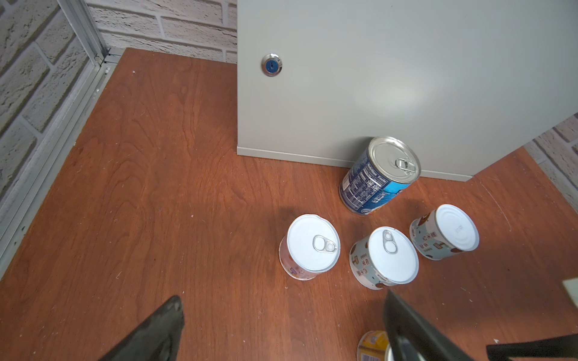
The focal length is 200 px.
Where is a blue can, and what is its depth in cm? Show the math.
Position in the image: (380, 178)
Edge pixels: (361, 155), (394, 197)
Apparent span = √((394 - 361)² + (197 - 155)²) = 53 px
True span ≈ 8.1 cm
Distance = focal length · true span / apparent span = 200 · 8.1 / 53 = 30.6 cm
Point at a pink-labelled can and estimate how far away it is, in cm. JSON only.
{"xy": [312, 247], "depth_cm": 27.2}
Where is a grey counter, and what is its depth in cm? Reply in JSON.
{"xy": [406, 78], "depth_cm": 27.3}
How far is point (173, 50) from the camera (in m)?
0.515
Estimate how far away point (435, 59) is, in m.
0.253
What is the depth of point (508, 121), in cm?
33.5
